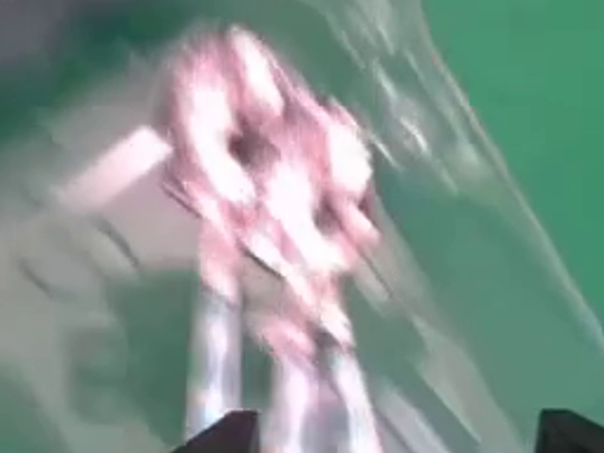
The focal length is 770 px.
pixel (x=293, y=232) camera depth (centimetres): 24
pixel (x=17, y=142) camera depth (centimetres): 25
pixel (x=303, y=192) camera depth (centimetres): 24
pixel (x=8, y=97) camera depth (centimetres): 25
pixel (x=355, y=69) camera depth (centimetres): 27
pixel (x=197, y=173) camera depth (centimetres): 24
